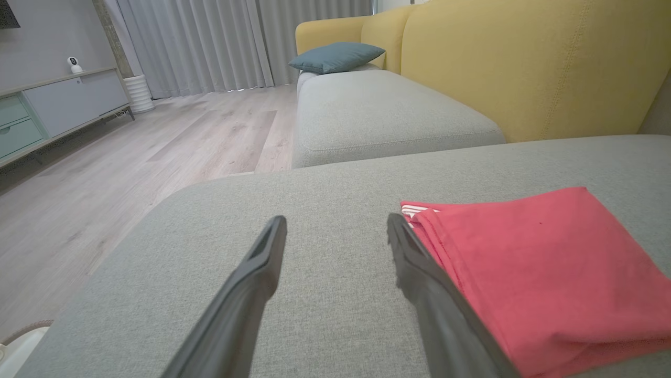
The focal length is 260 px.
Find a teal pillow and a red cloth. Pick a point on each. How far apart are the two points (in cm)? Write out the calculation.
Teal pillow: pixel (334, 58), depth ≈ 155.2 cm
Red cloth: pixel (562, 284), depth ≈ 18.2 cm
Gap in the image plane ≈ 94.3 cm
Depth gap = 155.2 - 18.2 = 137.0 cm
Straight-line distance = √(gap in the image plane² + depth gap²) = √(94.3² + 137.0²) = 166.3 cm
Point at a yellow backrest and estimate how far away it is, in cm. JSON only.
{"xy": [555, 64], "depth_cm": 54.7}
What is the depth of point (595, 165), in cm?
36.6
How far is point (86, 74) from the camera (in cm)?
194.7
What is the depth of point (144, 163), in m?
1.534
